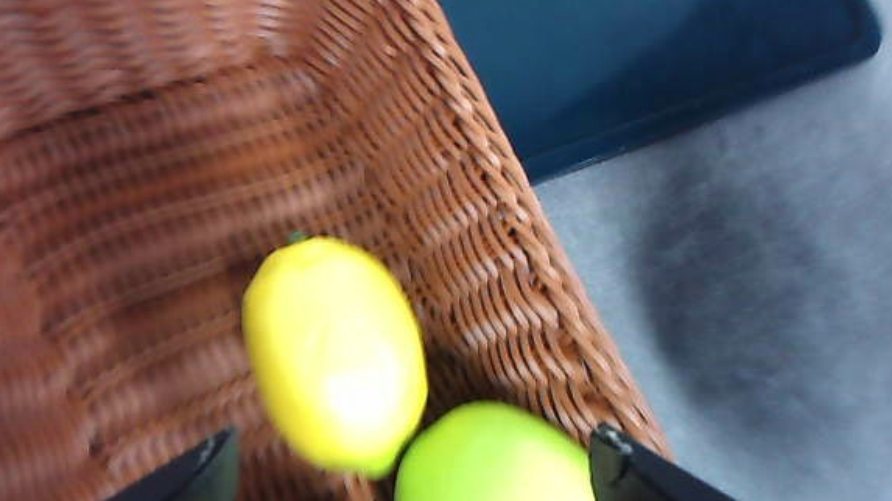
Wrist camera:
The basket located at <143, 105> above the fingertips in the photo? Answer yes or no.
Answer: Yes.
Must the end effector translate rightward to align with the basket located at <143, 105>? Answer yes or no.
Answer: No.
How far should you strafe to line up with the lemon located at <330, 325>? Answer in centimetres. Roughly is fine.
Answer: Left 3 cm.
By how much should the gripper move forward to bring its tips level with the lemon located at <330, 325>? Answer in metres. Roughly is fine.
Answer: 0.09 m.
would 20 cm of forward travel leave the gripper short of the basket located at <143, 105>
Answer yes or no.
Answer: No.
